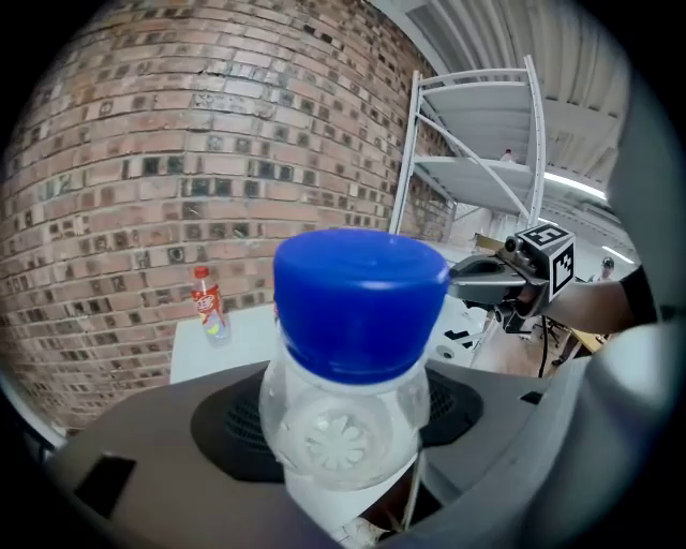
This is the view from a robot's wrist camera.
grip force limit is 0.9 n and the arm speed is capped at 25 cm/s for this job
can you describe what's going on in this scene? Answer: a clear bottle with a blue cap is right in front of the camera, between the gripper's jaws. behind it there's a white surface with a red-capped bottle on it, next to a brick wall. on the right there's a tall metal shelving unit and another gripper with a marker cube on it.
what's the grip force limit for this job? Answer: the grip force limit is 0.9 n.
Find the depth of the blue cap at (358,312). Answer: It's 4.8 cm away.
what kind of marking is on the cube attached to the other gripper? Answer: black and white square marker patterns
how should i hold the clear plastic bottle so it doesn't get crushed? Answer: grip it gently, near the cap
